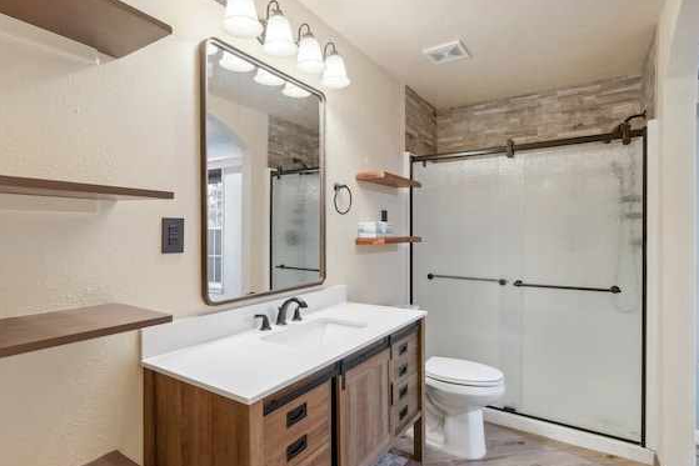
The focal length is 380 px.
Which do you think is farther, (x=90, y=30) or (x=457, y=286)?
(x=457, y=286)

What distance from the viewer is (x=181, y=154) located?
4.38ft

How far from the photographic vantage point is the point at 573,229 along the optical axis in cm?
251

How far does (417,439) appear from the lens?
1974 millimetres

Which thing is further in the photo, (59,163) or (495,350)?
(495,350)

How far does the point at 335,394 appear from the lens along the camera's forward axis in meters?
1.31

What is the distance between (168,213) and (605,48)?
2676mm

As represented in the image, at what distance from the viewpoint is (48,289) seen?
1.00m

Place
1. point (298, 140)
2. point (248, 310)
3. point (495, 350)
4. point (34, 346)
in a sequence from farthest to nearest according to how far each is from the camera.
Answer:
point (495, 350), point (298, 140), point (248, 310), point (34, 346)

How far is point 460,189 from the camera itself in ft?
9.51

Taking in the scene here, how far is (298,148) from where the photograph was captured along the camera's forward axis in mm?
1909

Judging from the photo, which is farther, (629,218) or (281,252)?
(629,218)

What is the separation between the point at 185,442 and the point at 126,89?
1.09m

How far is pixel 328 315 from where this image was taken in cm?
186

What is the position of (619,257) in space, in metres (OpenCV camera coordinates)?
(1.64, 0.15, 2.37)

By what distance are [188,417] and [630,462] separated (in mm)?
2505

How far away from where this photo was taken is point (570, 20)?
2.11m

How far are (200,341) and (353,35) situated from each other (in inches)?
72.6

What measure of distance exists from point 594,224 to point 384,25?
1760 mm

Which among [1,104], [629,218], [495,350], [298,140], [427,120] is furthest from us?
[427,120]

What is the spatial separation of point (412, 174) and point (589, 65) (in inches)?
53.4

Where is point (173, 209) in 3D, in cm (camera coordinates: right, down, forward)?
(-61, -8, 130)

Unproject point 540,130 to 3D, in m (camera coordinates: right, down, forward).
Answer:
(1.51, -0.81, 3.09)
